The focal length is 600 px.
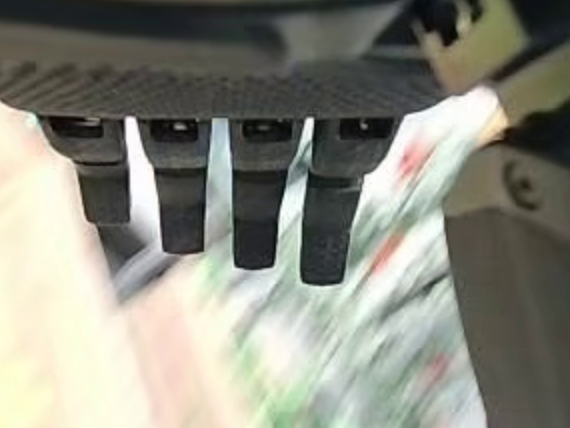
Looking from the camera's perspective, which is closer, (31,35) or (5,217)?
(31,35)

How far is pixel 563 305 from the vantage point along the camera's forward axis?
0.223 feet

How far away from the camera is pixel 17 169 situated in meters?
0.51

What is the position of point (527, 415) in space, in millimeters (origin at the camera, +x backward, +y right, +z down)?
(-80, 31, 26)

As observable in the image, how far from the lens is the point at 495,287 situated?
3.04 inches

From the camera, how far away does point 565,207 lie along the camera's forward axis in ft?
0.21

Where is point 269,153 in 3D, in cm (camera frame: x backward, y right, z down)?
(-13.8, -0.4, -1.3)

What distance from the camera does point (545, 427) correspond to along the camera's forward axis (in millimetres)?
78

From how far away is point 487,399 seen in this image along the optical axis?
8.8 cm

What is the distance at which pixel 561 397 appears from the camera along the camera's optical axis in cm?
7.4

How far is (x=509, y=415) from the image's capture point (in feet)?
0.28

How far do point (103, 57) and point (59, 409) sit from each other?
36.5 cm

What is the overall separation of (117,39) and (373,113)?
33 millimetres

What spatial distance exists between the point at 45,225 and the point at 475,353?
46.5cm

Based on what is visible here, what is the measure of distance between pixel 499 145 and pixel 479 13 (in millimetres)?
16

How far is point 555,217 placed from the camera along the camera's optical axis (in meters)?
0.07

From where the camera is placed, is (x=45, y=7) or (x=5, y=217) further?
(x=5, y=217)

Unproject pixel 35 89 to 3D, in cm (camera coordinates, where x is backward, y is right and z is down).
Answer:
(-6.7, -2.8, -1.4)

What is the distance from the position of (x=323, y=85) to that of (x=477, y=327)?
4.0cm

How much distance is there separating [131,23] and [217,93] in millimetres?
15
